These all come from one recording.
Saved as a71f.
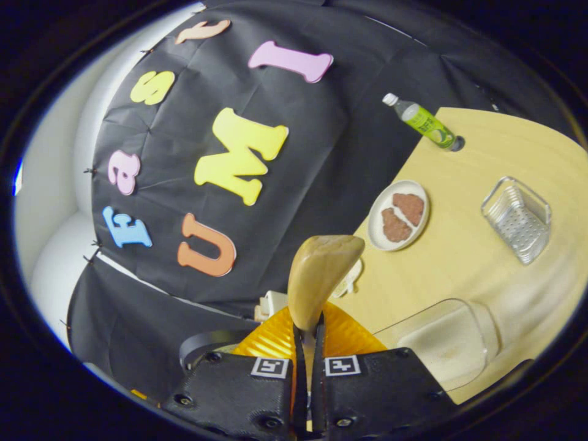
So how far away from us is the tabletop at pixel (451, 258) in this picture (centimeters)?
27.4cm
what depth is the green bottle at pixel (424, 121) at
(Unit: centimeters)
30.2cm
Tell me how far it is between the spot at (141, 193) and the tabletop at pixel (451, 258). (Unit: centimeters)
113.0cm
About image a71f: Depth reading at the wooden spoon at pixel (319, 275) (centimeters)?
8.7cm
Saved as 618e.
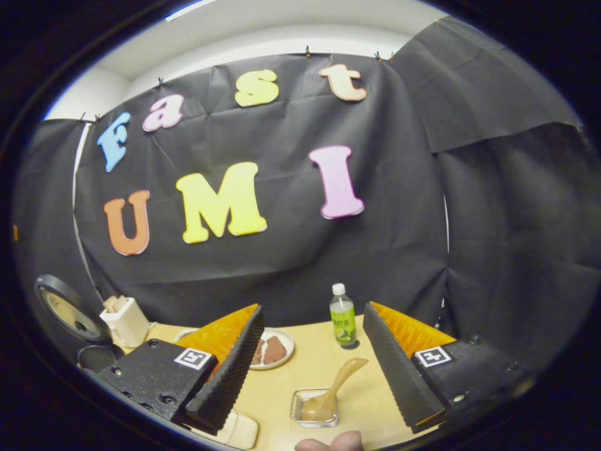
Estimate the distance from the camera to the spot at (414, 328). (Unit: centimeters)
9.1cm
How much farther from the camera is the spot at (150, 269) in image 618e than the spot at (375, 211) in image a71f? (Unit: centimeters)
13.2cm
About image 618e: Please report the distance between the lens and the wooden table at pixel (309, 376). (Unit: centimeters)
35.1cm
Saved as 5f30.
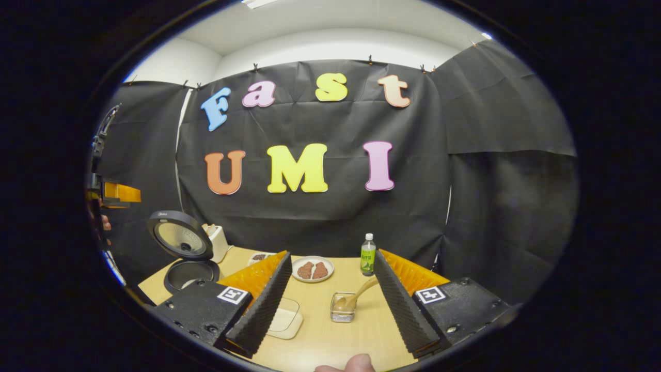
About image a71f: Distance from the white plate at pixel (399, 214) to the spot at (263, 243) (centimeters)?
55.4cm
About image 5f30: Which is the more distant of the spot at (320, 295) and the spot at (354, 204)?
the spot at (354, 204)
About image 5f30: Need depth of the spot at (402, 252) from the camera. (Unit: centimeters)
91.2cm
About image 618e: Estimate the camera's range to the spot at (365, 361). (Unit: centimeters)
37.0cm
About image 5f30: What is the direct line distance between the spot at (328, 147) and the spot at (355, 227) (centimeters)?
54.1cm
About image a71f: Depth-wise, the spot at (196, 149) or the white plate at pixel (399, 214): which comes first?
the white plate at pixel (399, 214)
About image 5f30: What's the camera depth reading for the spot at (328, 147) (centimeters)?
91.5cm
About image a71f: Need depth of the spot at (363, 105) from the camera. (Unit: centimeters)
54.1cm
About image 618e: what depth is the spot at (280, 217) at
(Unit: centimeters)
74.2cm
